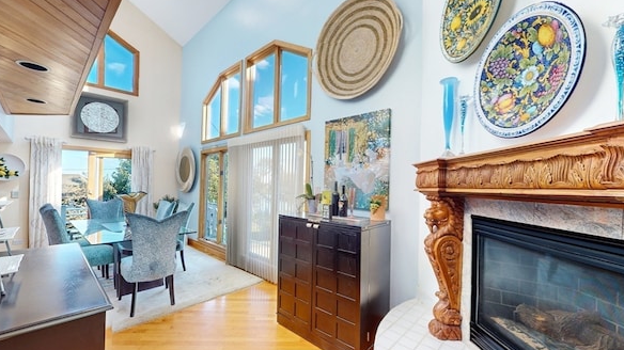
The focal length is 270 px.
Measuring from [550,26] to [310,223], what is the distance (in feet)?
6.28

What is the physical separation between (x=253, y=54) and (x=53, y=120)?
158 inches

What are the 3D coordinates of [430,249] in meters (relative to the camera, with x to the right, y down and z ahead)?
(0.74, 0.47, 1.74)

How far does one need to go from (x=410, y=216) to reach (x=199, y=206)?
440 centimetres

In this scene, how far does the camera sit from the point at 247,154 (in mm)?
4188

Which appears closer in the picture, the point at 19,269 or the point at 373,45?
the point at 19,269

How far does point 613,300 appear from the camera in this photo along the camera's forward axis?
41.6 inches

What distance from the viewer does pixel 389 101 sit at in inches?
101

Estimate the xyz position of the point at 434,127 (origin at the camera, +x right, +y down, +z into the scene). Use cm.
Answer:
(94, -36, 215)

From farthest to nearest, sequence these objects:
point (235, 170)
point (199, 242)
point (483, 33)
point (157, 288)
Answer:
point (199, 242), point (235, 170), point (157, 288), point (483, 33)

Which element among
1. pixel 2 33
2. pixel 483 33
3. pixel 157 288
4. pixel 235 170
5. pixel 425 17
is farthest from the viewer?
pixel 235 170

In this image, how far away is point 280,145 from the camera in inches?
145

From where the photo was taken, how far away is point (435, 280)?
2.07 metres

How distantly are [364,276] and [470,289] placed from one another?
708 millimetres

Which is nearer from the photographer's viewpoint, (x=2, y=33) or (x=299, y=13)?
(x=2, y=33)

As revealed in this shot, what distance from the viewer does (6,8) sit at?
3.26ft

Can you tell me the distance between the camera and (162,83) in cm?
619

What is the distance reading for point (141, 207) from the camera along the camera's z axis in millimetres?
5608

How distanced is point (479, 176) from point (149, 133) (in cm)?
643

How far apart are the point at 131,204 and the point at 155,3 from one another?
14.2 feet

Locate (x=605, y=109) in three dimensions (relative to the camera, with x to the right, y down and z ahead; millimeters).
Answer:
(1173, -262, 1150)

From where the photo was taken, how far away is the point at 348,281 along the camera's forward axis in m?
2.09
